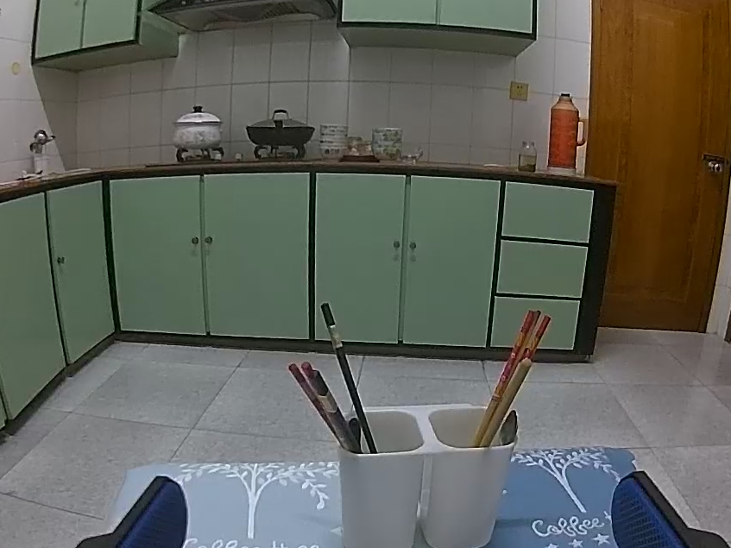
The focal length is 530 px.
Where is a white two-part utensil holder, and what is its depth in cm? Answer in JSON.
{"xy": [425, 441], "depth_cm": 42.6}
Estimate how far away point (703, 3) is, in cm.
206.8
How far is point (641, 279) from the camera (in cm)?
260.1
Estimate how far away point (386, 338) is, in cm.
217.4
